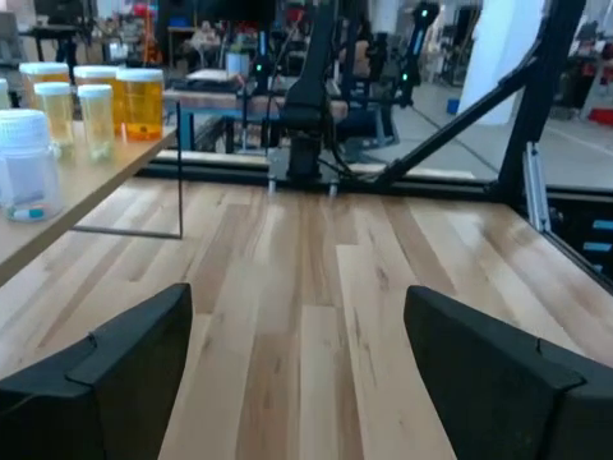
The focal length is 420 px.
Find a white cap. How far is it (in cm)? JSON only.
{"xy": [18, 134], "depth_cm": 23.3}
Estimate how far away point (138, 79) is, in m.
0.400
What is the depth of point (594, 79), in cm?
442.6
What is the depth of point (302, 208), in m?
0.654
